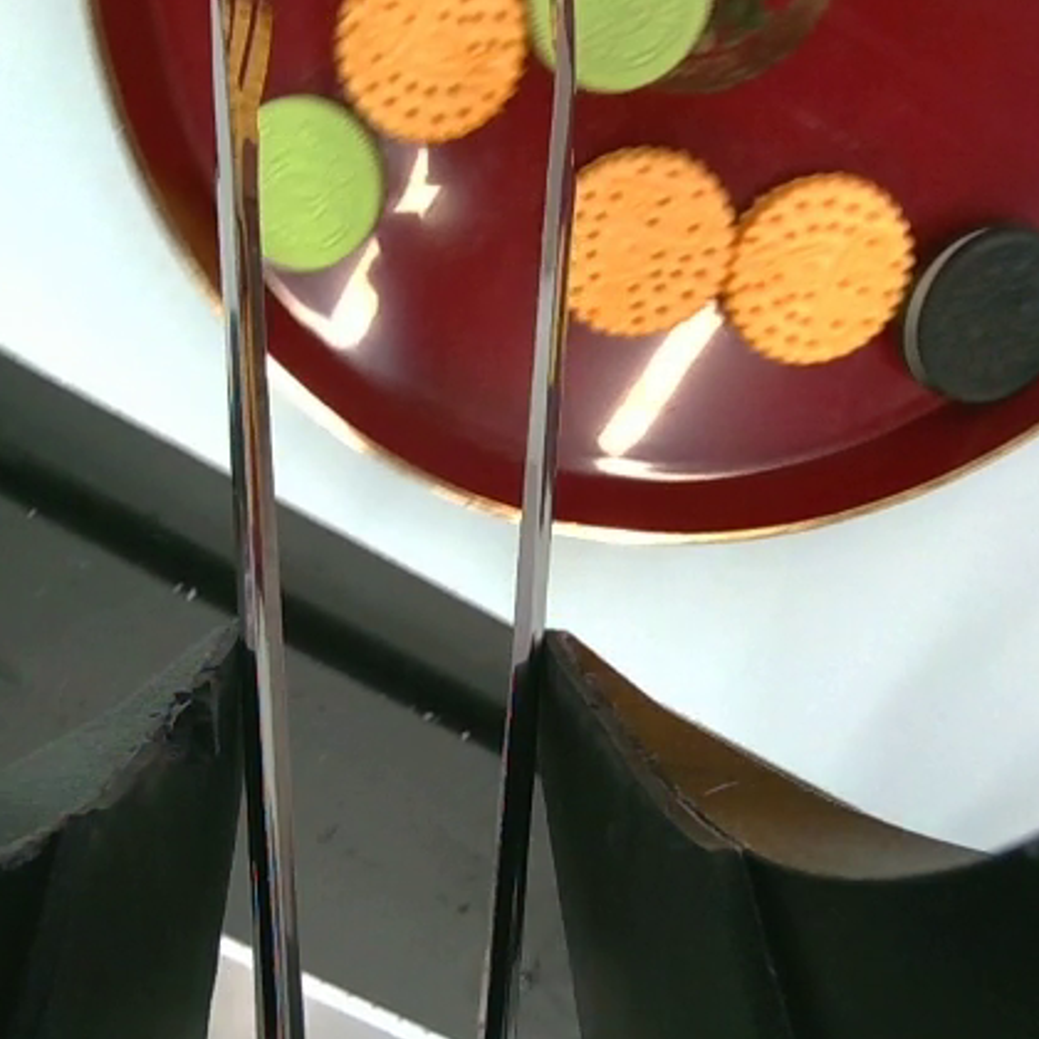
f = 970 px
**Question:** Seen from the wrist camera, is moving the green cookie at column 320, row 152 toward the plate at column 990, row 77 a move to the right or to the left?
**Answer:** right

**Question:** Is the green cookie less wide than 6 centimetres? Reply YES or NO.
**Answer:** YES

